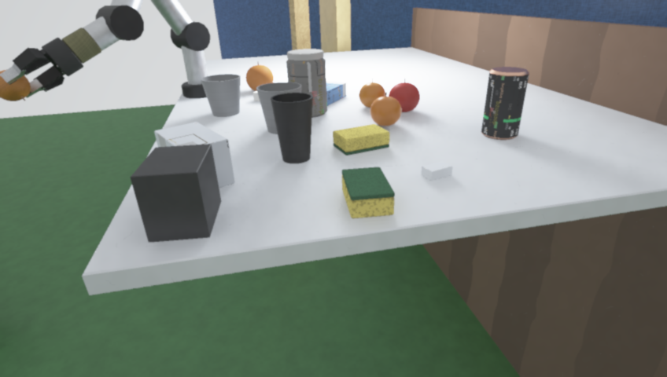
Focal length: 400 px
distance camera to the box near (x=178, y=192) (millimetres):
447
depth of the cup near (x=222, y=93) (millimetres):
909
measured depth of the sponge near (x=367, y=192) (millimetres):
498
